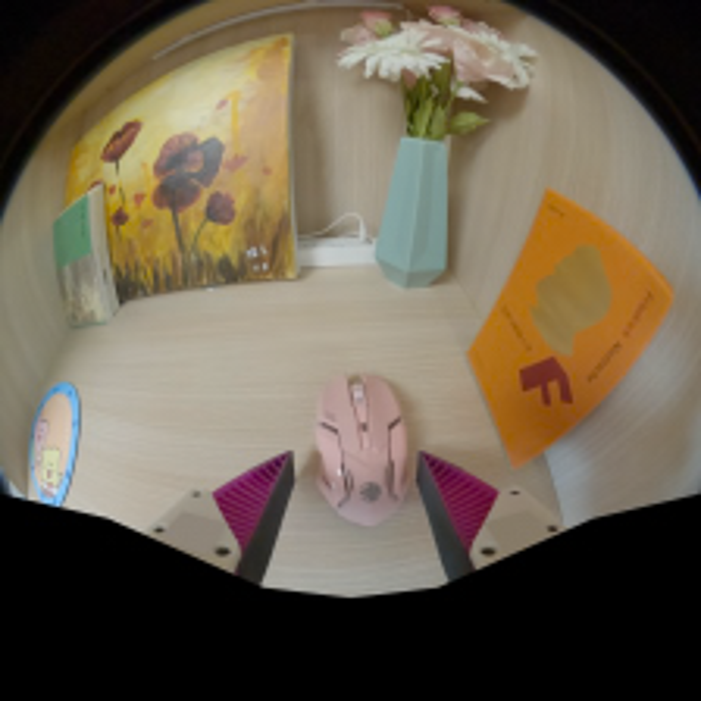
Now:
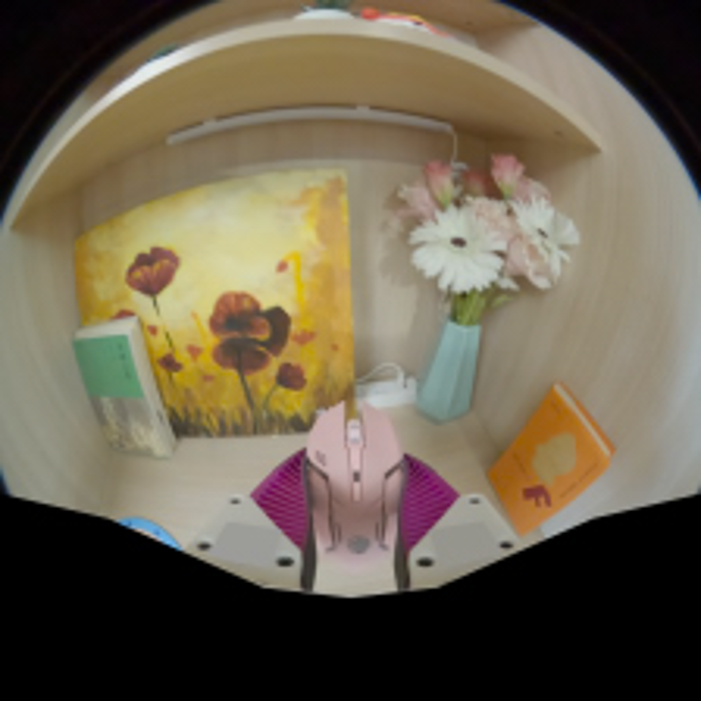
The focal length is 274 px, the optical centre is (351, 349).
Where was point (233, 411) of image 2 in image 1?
[165, 258]
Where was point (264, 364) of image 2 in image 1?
[195, 197]
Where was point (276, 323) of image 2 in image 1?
[210, 153]
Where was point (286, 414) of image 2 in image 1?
[214, 256]
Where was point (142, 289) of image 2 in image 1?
[110, 158]
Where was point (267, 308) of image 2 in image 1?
[203, 140]
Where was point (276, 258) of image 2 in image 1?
[218, 99]
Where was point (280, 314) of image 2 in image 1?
[214, 144]
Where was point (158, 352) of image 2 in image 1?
[112, 209]
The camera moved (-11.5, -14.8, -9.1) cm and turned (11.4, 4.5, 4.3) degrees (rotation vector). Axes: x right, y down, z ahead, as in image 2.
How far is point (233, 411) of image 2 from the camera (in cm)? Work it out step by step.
Same point in image 1: (165, 258)
Lens distortion: too large to triangulate
Estimated depth ≈ 40.6 cm
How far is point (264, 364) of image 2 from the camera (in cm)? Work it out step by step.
Same point in image 1: (195, 197)
Lens distortion: too large to triangulate
Estimated depth ≈ 38.3 cm
